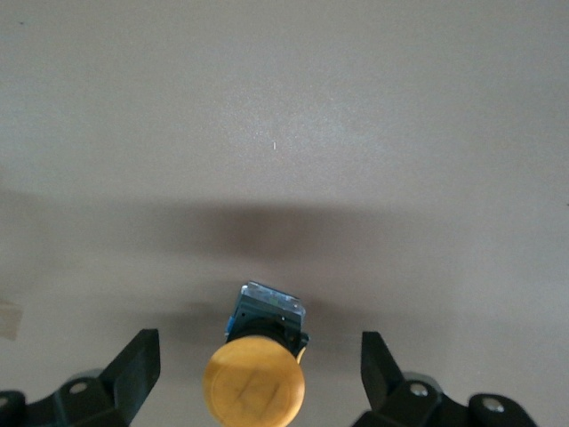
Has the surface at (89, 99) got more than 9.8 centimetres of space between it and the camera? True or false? true
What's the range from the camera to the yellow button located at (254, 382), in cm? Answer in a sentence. The yellow button located at (254, 382) is at a depth of 12.6 centimetres.
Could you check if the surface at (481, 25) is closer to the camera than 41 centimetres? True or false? true
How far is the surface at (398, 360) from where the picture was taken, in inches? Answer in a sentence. From the viewpoint of this photo, the surface at (398, 360) is 8.1 inches away.
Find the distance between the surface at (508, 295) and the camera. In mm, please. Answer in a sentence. In camera coordinates, the surface at (508, 295) has a depth of 202 millimetres.
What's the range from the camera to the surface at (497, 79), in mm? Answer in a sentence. In this image, the depth of the surface at (497, 79) is roughly 189 millimetres.
